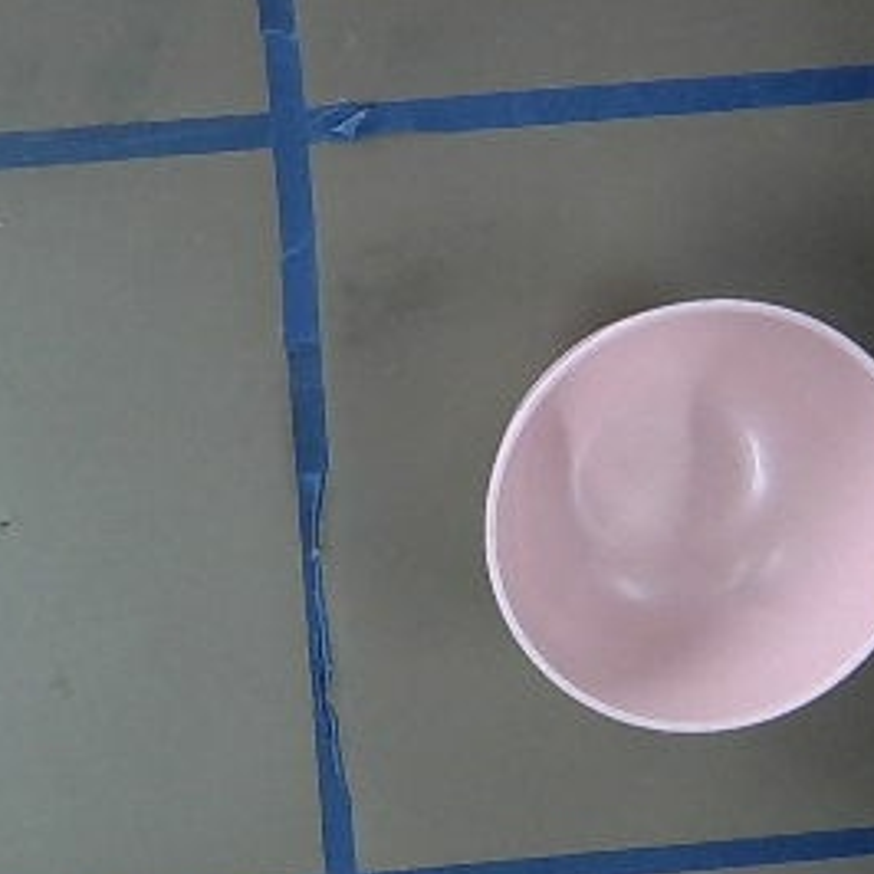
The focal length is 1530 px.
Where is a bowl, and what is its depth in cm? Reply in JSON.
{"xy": [708, 504], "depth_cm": 45.7}
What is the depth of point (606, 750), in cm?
47.9
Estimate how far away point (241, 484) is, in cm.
45.3
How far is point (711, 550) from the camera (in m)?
0.458
